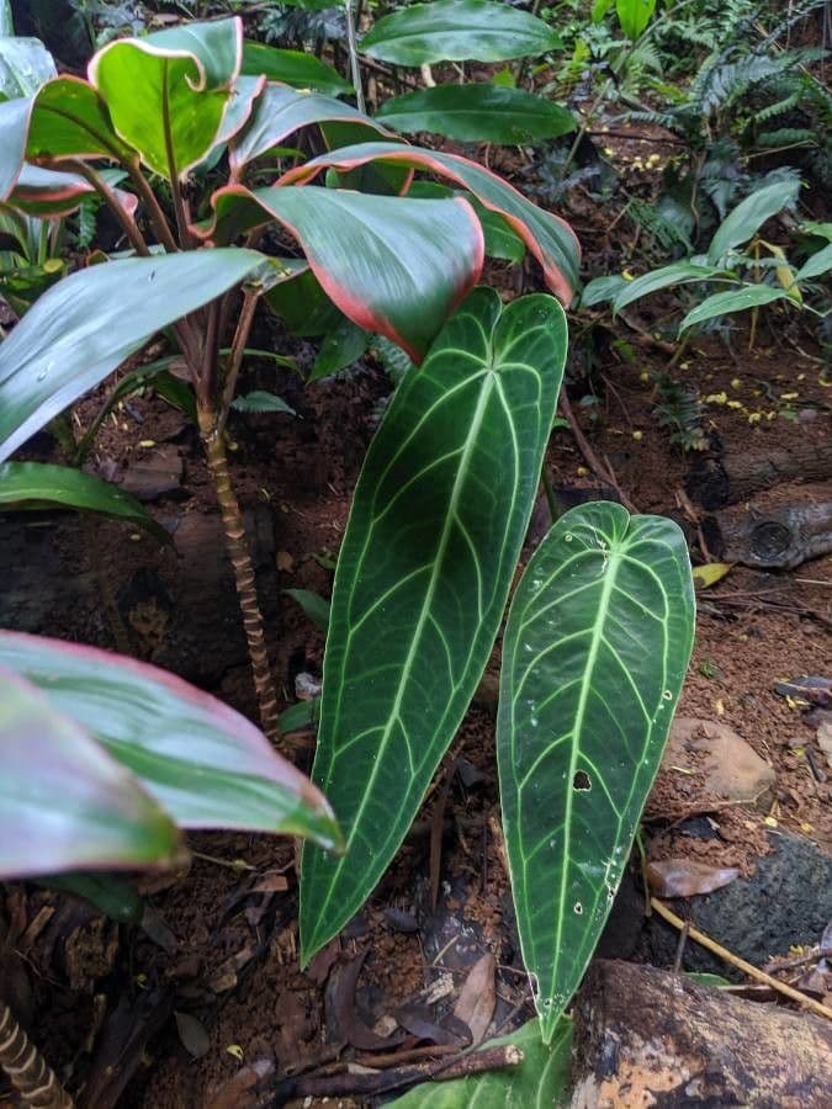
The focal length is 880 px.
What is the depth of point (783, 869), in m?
0.794
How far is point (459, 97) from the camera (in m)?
0.927
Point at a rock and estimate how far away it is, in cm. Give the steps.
Location: (720, 760)
Edge pixels: (671, 730), (770, 794)
Apparent size = sqrt((770 - 671)^2 + (794 - 730)^2) = 118 px
Actual size ≈ 12.2 cm
Distance from the camera = focal length * actual size / apparent size = 880 * 12.2 / 118 = 91.0 cm
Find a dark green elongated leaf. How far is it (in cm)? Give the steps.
Location: (424, 579)
Edge pixels: (306, 959), (513, 303)
Apparent size = sqrt((513 - 306)^2 + (959 - 303)^2) = 688 px
Actual size ≈ 52.7 cm
Distance from the camera = focal length * actual size / apparent size = 880 * 52.7 / 688 = 67.4 cm
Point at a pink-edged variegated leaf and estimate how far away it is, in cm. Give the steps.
Location: (485, 187)
Edge pixels: (314, 158), (578, 249)
Apparent size = sqrt((578 - 314)^2 + (249 - 158)^2) = 279 px
Actual size ≈ 21.4 cm
Distance from the camera = focal length * actual size / apparent size = 880 * 21.4 / 279 = 67.5 cm
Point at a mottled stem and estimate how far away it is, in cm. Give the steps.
Location: (242, 577)
Edge pixels: (212, 419), (276, 739)
Apparent size = sqrt((276 - 212)^2 + (739 - 419)^2) = 326 px
Actual size ≈ 27.0 cm
Distance from the camera = focal length * actual size / apparent size = 880 * 27.0 / 326 = 72.9 cm
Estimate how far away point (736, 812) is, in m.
0.848
